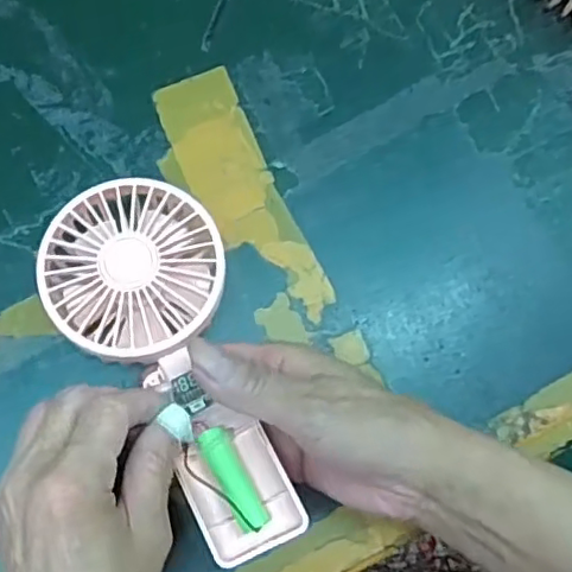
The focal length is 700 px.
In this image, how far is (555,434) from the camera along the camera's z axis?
37.2 centimetres

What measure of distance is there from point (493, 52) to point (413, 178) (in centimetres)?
9.0

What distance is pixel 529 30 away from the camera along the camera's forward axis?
0.430 metres

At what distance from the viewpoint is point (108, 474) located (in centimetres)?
25.4

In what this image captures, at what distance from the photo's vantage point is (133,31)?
0.395m

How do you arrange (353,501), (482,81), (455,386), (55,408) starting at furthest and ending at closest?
(482,81) → (455,386) → (353,501) → (55,408)

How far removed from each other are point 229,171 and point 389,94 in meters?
0.100

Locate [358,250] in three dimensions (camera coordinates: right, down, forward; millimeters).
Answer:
(36, -18, 382)

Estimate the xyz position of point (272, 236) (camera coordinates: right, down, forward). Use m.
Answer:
(-0.009, -0.026, 0.376)

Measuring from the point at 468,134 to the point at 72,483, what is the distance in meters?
0.287

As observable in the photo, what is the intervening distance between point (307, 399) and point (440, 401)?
4.16 inches

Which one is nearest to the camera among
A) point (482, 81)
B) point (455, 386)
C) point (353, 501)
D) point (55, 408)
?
point (55, 408)

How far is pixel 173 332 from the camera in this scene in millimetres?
309

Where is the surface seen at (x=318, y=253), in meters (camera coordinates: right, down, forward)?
(0.015, -0.017, 0.379)

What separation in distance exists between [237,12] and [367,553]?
0.300 meters

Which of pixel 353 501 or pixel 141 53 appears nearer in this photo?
pixel 353 501

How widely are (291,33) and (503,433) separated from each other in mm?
245

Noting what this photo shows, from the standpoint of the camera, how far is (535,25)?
0.432 metres

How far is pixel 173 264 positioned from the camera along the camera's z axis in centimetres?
31.9

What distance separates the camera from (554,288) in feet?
1.294

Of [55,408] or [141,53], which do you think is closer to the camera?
[55,408]

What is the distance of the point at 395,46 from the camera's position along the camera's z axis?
41.4 centimetres
